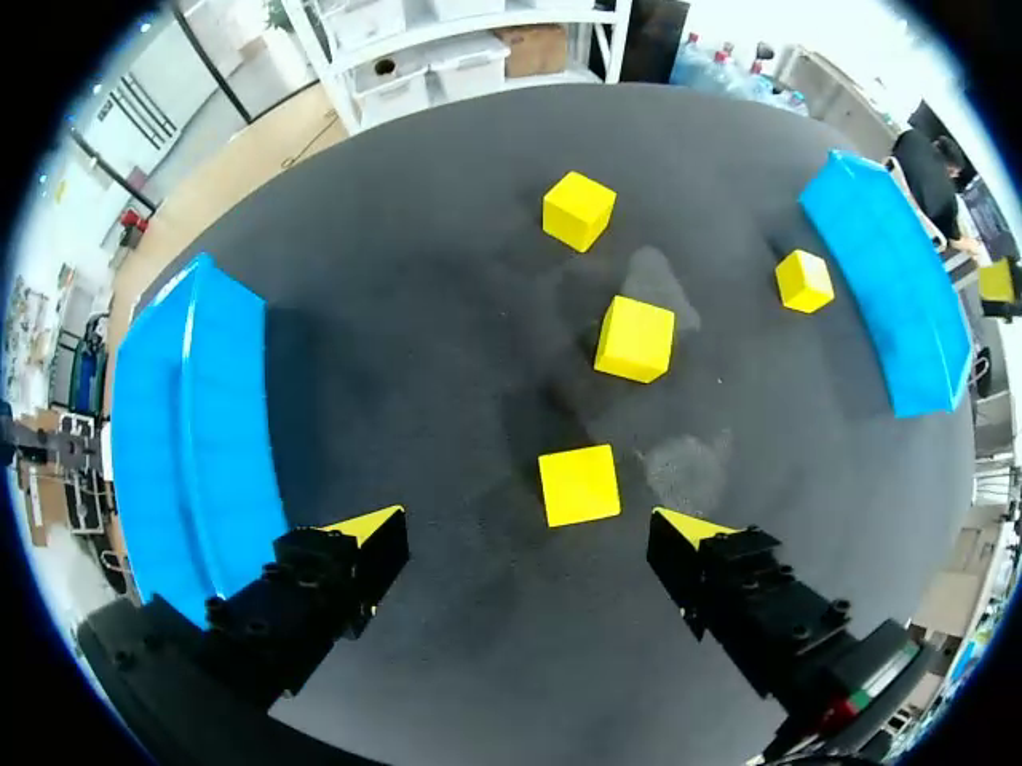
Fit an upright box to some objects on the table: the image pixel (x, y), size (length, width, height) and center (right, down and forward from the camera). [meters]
yellow cube: [636, 340], [0.034, 0.034, 0.029], [0.058, -0.018, 0.156] m
yellow cube: [578, 209], [0.033, 0.033, 0.030], [0.038, -0.097, 0.174] m

